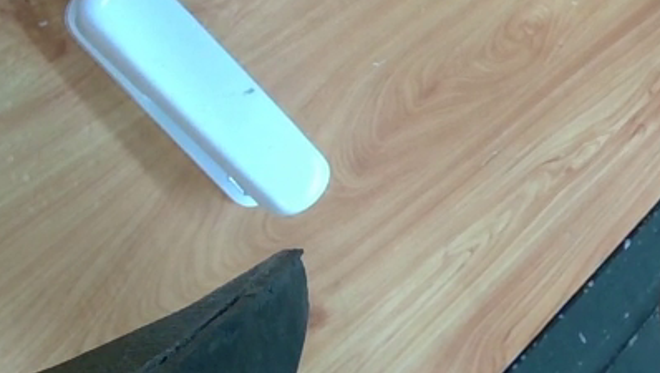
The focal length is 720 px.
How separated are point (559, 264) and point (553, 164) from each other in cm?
6.4

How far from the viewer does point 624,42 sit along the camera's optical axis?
17.15 inches

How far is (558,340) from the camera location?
43.5 centimetres

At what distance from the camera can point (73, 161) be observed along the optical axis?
0.959 ft

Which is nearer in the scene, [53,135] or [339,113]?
[53,135]

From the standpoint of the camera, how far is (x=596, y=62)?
0.42 meters

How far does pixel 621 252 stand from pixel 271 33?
0.28m

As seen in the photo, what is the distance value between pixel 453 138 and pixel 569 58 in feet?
0.33

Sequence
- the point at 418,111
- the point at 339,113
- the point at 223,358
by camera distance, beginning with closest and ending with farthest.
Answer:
the point at 223,358
the point at 339,113
the point at 418,111

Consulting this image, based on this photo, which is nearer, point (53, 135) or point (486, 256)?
point (53, 135)

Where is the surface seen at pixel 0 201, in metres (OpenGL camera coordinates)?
(-0.113, -0.005, -0.283)

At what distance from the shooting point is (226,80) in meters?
0.27

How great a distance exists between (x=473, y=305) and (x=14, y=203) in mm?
231

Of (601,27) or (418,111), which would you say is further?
(601,27)

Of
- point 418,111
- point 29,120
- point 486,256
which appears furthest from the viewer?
point 486,256

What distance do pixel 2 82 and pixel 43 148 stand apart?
2.6 cm

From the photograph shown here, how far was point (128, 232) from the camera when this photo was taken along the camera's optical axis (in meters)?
0.30

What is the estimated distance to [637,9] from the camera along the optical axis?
0.44 m

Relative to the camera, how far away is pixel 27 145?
285 mm

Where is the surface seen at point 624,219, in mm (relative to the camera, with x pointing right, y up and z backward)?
(198, -23, -457)

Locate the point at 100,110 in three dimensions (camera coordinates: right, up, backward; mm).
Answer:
(-84, 29, -294)

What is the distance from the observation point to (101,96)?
294 millimetres

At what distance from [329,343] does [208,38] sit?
163 millimetres
